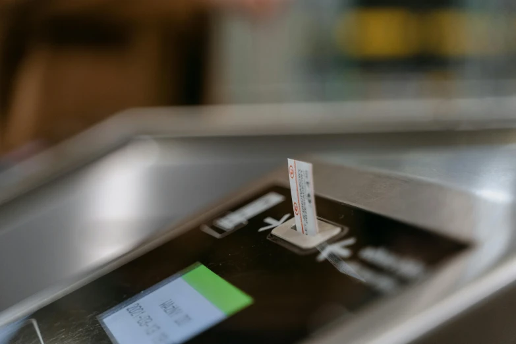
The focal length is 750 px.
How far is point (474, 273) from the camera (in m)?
0.41
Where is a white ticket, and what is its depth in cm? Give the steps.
Position in the image: (303, 196)
Edge pixels: (298, 161), (308, 234)
Apparent size = √((308 - 298)² + (234 - 161)²) = 74 px
Real size ≈ 5.0 cm
Depth = focal length × real size / apparent size = 750 × 5.0 / 74 = 50.7 cm
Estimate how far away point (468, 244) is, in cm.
42.5
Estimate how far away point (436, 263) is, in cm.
41.9
